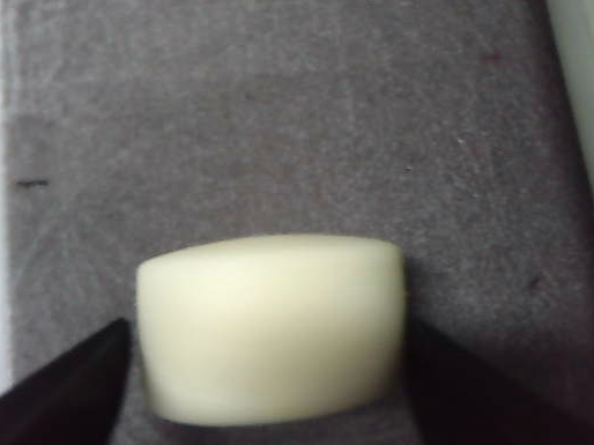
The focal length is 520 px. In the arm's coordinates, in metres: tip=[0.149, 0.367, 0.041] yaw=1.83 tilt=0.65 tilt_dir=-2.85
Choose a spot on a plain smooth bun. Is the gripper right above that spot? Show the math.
Plain smooth bun: pixel (272, 328)
Spot straight below the gripper: (267, 335)
Offset right in the picture ≈ 0.001 m
Offset up in the picture ≈ 0.000 m
Picture right, in the arm's axes = (cos(yaw), sin(yaw)) = (cos(1.83), sin(1.83)) = (-0.256, 0.967)
Picture up, in the arm's axes = (-sin(yaw), cos(yaw)) = (-0.967, -0.256)
Move = offset right × picture right + offset up × picture up = 0.001 × (-0.256, 0.967) + 0.000 × (-0.967, -0.256) = (0.000, 0.001) m
New position = tip + move = (0.149, 0.367) + (0.000, 0.001) = (0.149, 0.368) m
Distance to move = √(0.000² + 0.001²) = 0.001 m
Lined up (within 0.02 m)? 0.001 < 0.02, so yes
